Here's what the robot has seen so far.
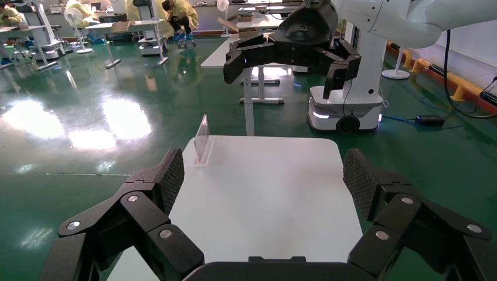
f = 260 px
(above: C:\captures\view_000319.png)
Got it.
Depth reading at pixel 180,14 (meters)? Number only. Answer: 3.89
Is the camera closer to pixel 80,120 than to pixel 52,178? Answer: no
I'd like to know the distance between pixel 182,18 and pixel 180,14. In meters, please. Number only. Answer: 0.05
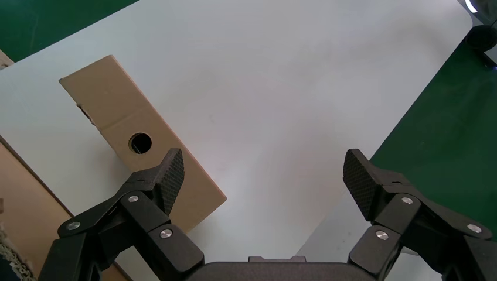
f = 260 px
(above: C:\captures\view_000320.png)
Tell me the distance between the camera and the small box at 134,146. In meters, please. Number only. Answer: 0.24
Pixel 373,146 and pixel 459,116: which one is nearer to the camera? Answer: pixel 373,146
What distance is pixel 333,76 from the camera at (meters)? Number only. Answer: 0.63
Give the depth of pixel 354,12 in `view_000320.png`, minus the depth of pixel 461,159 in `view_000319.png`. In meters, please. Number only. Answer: -0.92
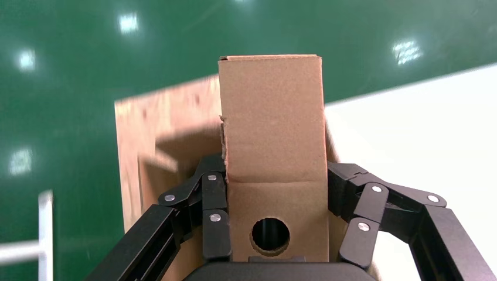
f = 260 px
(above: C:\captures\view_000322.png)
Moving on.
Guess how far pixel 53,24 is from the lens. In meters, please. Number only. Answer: 0.70
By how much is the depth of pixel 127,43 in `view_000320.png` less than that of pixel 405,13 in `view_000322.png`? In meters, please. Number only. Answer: 0.11
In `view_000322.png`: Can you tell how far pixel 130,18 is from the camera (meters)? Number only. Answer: 0.67
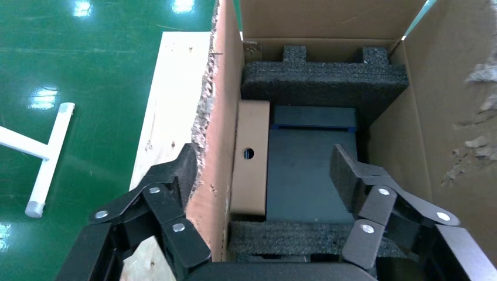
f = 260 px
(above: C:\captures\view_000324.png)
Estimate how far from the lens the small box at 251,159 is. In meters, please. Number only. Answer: 0.42
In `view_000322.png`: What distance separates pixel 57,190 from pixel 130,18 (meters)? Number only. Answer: 0.48
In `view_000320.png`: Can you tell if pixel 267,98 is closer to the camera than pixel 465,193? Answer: yes
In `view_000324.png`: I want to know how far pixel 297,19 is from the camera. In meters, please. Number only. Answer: 0.41
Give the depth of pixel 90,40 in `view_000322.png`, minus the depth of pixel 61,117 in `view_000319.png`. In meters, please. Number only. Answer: -1.56
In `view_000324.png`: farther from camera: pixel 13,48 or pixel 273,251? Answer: pixel 13,48
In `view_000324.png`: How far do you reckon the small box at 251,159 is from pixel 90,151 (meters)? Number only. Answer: 1.11
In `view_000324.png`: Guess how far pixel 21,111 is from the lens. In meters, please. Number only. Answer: 1.33
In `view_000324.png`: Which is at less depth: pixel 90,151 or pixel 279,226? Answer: pixel 279,226
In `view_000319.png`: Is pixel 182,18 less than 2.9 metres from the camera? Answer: no
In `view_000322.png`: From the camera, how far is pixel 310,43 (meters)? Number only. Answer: 0.61
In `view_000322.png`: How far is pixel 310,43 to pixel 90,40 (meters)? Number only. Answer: 0.58
